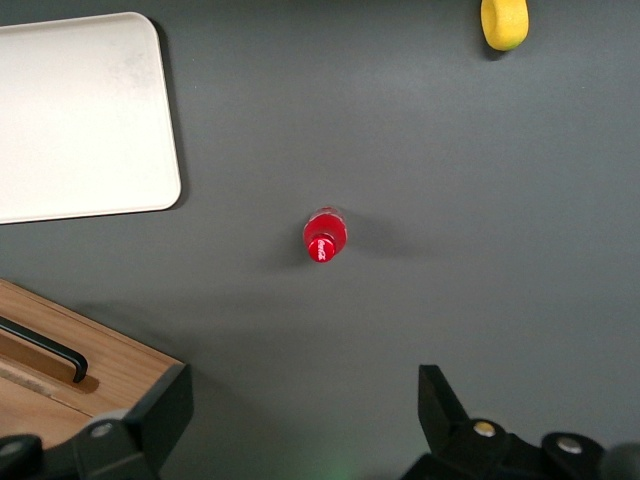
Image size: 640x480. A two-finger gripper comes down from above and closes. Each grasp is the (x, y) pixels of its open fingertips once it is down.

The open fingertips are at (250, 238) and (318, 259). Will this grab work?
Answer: No

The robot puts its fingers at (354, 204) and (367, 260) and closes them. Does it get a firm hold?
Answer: No

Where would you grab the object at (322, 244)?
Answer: [[288, 231], [356, 253]]

